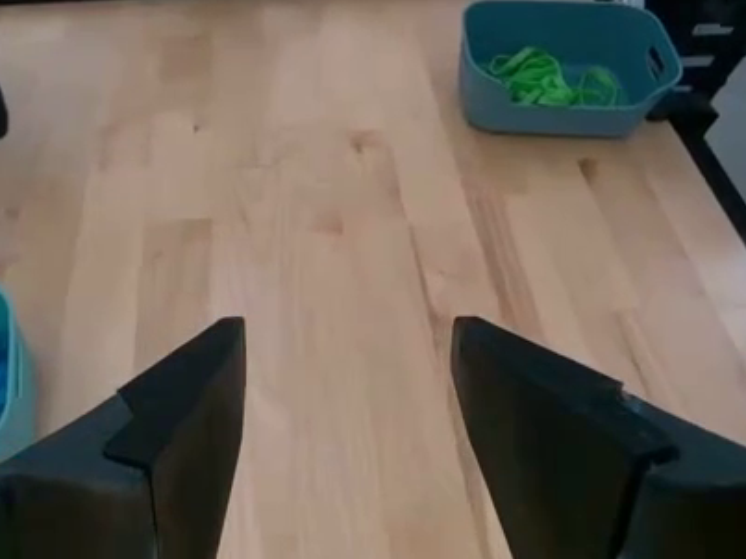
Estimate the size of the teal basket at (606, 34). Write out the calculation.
True size ≈ 15.9 cm
Opposite edges: (462, 64), (680, 72)
Apparent size = √((680 − 462)² + (72 − 64)²) = 218 px
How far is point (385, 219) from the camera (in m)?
0.43
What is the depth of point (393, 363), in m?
0.37
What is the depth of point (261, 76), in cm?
52.2
